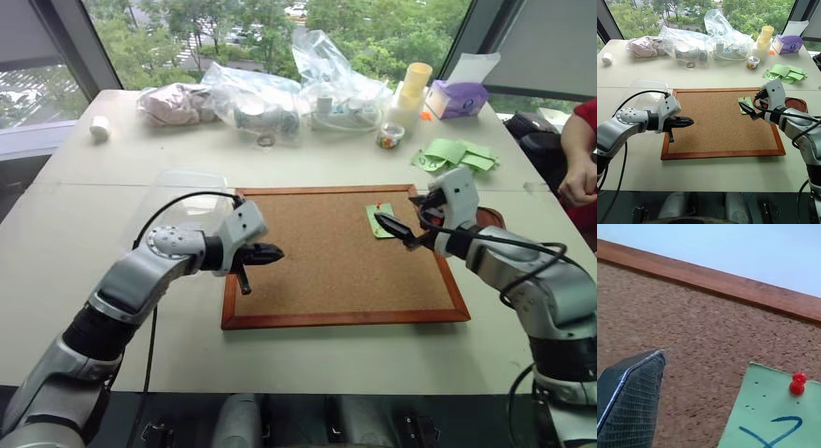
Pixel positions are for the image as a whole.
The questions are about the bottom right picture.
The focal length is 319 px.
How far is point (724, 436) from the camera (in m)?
0.144
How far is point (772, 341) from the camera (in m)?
0.175
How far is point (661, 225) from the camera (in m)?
0.234
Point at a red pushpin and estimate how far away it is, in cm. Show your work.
Location: (797, 383)
Edge pixels: (795, 396), (800, 372)
Size in pixels = sqrt((800 - 795)^2 + (396 - 372)^2) = 25 px
True size: about 1.2 cm
Distance from the camera = focal length * true size / size in pixels = 319 * 1.2 / 25 = 15.3 cm
